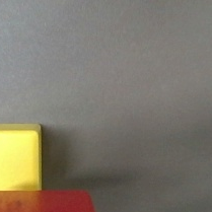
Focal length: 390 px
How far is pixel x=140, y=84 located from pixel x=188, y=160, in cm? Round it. 6
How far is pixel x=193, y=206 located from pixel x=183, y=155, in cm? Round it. 3
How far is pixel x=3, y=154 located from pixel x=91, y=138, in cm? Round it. 7
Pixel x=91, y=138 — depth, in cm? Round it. 25
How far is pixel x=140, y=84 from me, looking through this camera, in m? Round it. 0.25
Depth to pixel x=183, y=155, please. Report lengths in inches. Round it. 10
